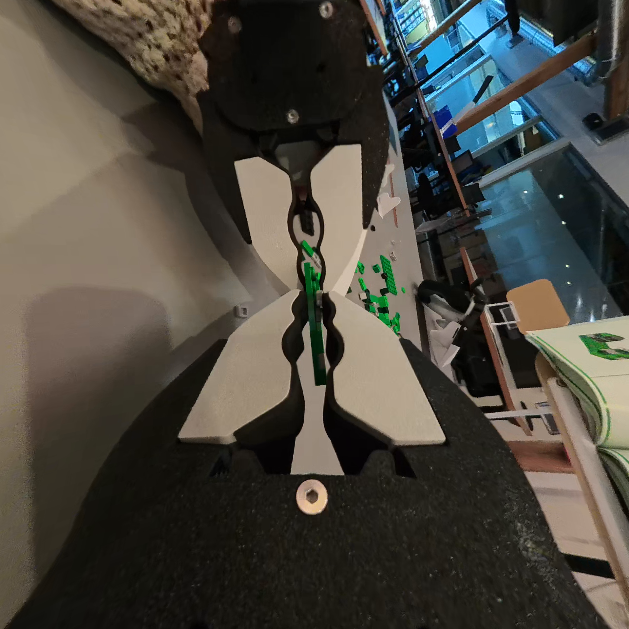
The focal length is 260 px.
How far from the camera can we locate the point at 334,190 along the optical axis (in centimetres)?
13.5

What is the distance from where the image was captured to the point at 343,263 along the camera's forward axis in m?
0.14

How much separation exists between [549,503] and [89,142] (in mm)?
4026

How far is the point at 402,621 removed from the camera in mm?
37

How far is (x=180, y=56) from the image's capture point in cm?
15.4

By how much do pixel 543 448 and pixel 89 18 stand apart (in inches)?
104.77

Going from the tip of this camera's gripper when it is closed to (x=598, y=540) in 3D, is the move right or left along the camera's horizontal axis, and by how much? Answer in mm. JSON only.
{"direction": "right", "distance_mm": 2514}

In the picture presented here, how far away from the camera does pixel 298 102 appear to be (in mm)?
122

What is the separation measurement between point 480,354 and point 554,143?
5276mm

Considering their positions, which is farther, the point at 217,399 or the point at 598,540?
the point at 598,540

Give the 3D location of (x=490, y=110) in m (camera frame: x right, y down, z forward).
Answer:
(2.745, -3.179, 4.107)

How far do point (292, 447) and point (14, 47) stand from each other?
0.25m

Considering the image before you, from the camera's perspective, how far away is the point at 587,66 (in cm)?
376.2

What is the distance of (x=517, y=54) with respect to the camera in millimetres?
4663

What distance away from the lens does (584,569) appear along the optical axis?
0.96 meters

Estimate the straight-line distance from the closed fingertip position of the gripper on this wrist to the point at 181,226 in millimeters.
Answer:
95

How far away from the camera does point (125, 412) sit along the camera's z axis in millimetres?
114

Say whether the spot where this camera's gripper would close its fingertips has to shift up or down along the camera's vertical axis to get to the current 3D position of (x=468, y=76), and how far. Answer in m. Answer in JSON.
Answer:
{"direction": "up", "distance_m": 4.402}

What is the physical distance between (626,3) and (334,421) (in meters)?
5.65

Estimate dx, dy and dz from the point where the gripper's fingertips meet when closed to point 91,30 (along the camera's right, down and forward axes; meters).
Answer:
(-0.124, -0.148, 0.004)

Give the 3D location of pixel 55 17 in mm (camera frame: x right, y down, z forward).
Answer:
(-135, -155, 138)

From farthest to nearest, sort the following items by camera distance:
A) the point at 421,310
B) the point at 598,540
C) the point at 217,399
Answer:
the point at 598,540 > the point at 421,310 > the point at 217,399

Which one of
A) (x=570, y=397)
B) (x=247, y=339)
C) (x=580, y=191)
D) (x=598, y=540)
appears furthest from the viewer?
(x=580, y=191)

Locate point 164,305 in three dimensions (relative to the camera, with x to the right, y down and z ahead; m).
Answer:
(-0.080, -0.005, 0.140)

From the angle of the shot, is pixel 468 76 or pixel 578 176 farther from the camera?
pixel 468 76

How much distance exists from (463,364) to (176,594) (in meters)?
2.31

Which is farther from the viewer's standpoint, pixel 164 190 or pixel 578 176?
pixel 578 176
